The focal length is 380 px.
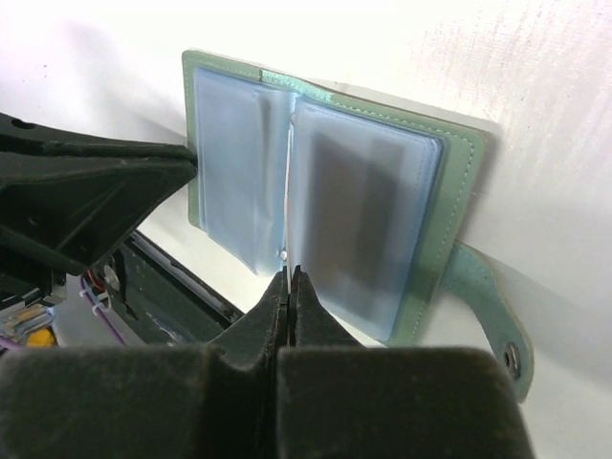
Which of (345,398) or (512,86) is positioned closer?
(345,398)

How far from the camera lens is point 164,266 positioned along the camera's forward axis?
0.326 metres

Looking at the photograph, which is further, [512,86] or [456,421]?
[512,86]

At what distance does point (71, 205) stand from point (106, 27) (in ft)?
0.425

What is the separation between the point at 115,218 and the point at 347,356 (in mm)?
204

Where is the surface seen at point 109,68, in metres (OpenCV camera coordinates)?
(-0.136, -0.112, 0.254)

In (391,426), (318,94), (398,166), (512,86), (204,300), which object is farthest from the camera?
(204,300)

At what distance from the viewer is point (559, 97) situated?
0.336 ft

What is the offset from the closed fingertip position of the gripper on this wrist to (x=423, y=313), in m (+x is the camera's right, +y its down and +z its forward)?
(0.052, 0.013, 0.003)

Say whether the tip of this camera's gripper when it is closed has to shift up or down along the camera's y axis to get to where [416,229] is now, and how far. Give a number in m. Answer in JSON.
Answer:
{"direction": "up", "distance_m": 0.020}

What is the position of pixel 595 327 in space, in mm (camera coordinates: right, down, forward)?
(91, 30, 118)

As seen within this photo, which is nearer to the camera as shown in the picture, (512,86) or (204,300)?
(512,86)

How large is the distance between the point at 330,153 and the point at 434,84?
0.149ft

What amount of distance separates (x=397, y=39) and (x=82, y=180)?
0.509 ft

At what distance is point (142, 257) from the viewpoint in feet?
1.128

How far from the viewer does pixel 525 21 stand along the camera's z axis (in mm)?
101

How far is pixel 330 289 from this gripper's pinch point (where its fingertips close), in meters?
0.034

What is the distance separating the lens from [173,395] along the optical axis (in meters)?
0.032

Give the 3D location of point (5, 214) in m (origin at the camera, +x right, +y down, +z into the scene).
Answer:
(-0.137, -0.008, 0.167)

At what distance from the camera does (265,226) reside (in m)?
0.192

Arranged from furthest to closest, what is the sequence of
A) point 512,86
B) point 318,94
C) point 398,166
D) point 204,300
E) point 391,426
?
point 204,300, point 318,94, point 398,166, point 512,86, point 391,426

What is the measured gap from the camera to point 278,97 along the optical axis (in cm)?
16.1

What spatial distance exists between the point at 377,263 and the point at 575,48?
93 millimetres

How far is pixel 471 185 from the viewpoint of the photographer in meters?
0.120

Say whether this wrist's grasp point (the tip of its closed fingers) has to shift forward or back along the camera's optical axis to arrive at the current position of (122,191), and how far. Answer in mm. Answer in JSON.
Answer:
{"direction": "forward", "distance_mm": 48}

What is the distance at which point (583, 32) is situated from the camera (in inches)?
3.73
